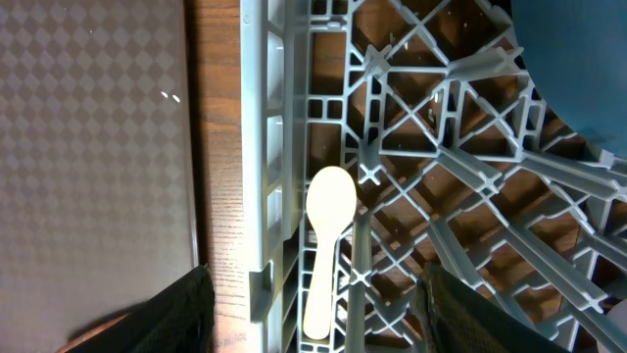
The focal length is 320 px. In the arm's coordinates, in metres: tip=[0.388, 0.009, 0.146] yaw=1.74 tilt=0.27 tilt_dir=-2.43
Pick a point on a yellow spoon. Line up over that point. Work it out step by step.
Yellow spoon: pixel (331, 196)
Where the gripper would land: (336, 194)
Gap right in the image ≈ -0.002 m
Gap up in the image ≈ -0.002 m
Image right, in the arm's axes = (cos(yaw), sin(yaw)) = (cos(1.74), sin(1.74)) = (-0.168, 0.986)
Image up, in the arm's axes = (-sin(yaw), cos(yaw)) = (-0.986, -0.168)
Move = gap right * image right + gap up * image up = -0.002 * (-0.168, 0.986) + (-0.002) * (-0.986, -0.168) = (0.002, -0.002) m
Target = tip + move = (0.388, 0.009) + (0.002, -0.002) = (0.390, 0.007) m
Length of the move = sqrt(0.002^2 + (-0.002)^2) = 0.003 m
Already lined up (within 0.02 m)? 0.003 < 0.02, so yes
